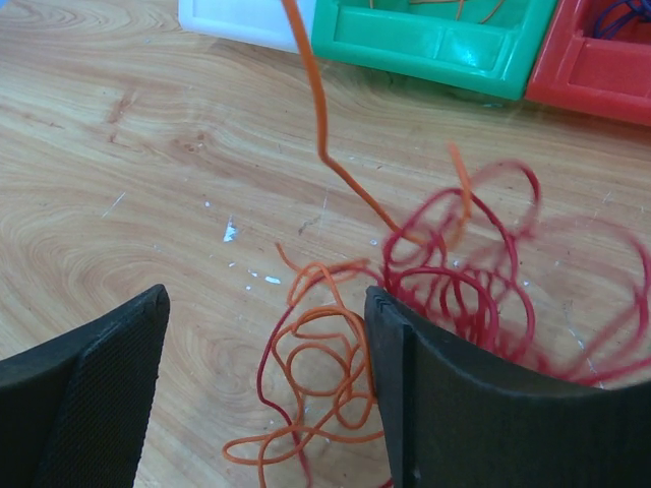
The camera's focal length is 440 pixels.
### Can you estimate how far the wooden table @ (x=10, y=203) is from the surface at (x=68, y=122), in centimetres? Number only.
8.0

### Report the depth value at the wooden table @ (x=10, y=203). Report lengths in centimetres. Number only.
30.4

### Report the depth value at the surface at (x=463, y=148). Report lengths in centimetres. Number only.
23.6

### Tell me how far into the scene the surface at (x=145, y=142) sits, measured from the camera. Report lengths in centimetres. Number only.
29.9

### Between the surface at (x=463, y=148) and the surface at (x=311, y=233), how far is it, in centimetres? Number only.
9.1

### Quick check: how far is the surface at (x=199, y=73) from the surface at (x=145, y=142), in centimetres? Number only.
7.0

